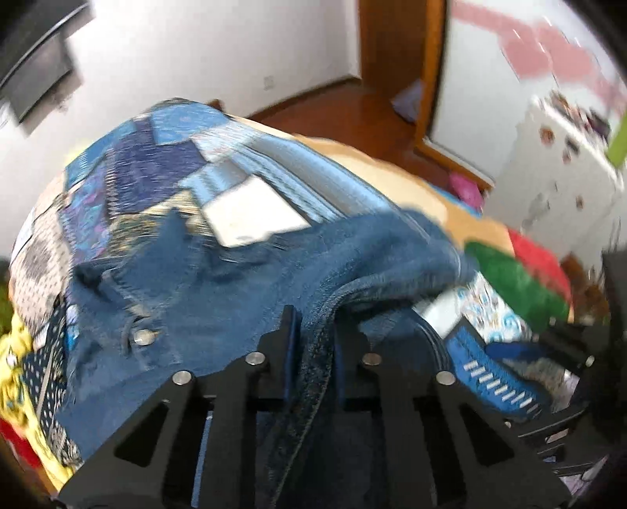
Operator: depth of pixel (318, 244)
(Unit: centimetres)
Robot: 22.3 centimetres.
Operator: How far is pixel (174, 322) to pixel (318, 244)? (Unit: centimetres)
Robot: 15.8 centimetres.
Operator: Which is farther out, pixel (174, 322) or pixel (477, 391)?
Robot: Pixel (174, 322).
